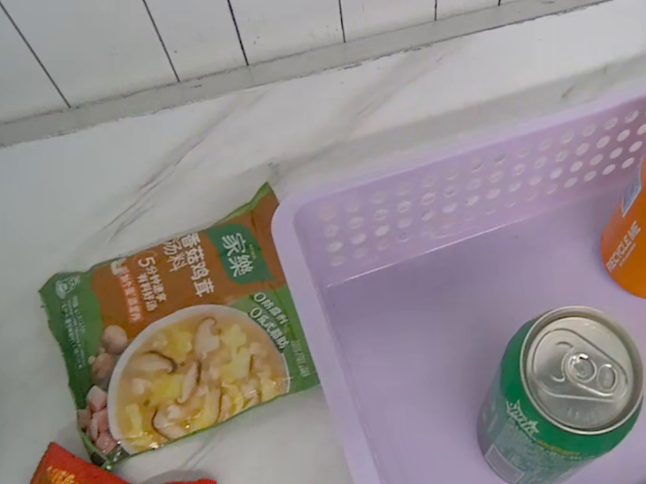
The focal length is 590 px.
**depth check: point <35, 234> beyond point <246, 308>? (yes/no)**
Yes

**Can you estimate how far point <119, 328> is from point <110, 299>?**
0.7 inches

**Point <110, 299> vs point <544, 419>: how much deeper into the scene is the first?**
6.0 inches

